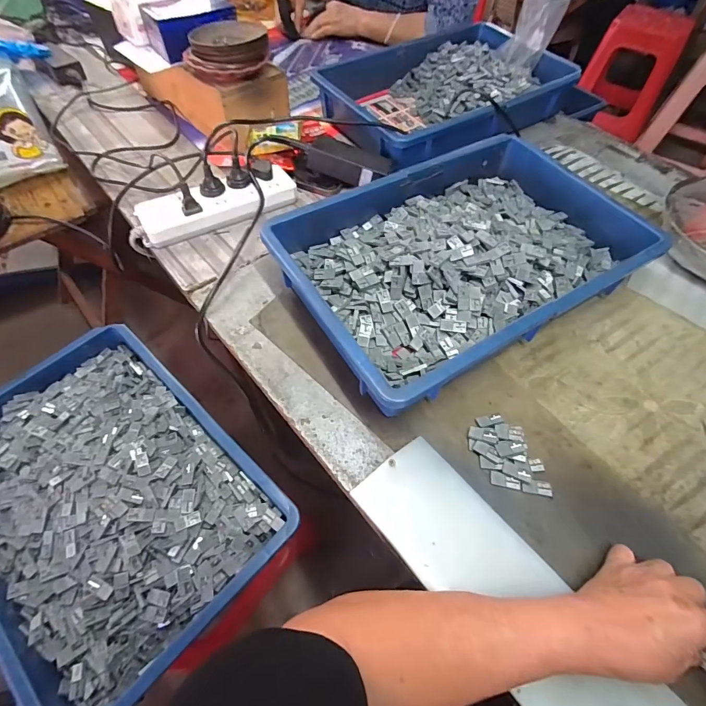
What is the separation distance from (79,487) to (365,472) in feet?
1.195

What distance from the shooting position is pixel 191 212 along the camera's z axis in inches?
22.29

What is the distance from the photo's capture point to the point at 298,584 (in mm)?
932

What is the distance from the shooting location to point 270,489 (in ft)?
1.582

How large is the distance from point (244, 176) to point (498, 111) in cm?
44.3

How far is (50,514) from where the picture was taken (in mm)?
474

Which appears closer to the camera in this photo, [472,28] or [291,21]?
[472,28]

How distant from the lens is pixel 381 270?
0.472 m

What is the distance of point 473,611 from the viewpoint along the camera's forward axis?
28.1 cm

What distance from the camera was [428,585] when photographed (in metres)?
0.337

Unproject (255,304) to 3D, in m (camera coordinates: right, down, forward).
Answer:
(-0.131, -0.064, 0.517)

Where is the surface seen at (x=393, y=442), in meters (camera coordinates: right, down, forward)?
(0.043, 0.095, 0.408)

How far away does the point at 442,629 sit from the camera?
10.74 inches

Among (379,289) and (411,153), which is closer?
(379,289)

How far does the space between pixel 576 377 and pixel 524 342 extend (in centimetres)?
7.0

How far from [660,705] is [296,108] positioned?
3.298 ft

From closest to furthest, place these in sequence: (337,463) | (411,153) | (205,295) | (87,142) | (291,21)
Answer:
1. (337,463)
2. (205,295)
3. (411,153)
4. (87,142)
5. (291,21)

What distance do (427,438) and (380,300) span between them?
17.1cm

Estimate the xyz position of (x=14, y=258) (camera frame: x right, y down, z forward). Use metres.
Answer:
(-1.266, -0.352, 1.448)

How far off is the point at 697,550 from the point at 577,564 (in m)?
0.115

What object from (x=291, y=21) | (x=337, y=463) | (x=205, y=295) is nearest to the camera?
(x=337, y=463)

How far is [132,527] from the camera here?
0.460m
